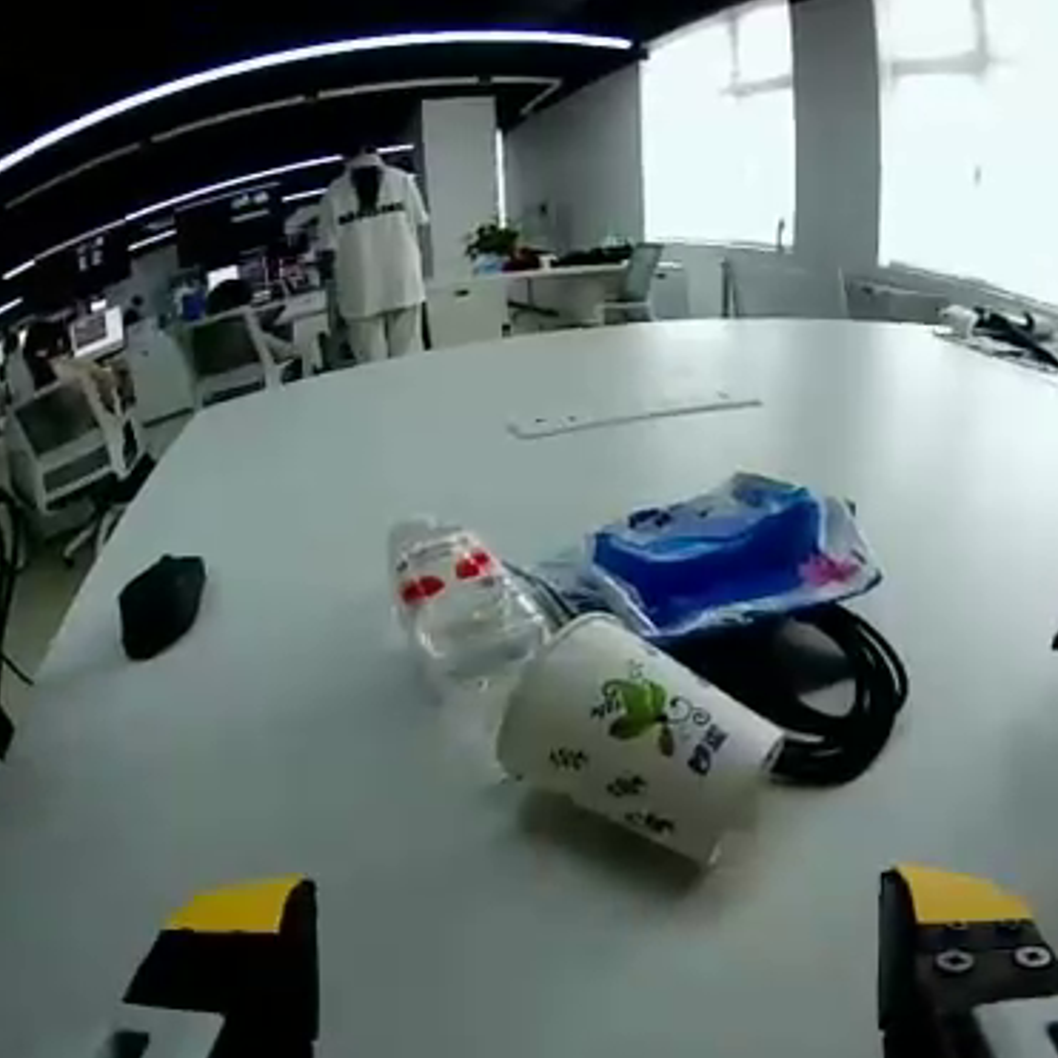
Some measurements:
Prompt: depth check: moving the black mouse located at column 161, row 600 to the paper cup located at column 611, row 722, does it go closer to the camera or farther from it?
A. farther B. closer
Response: B

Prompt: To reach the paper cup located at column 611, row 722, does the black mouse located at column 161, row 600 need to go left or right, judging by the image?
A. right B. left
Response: A

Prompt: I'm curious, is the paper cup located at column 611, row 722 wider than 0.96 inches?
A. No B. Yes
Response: B

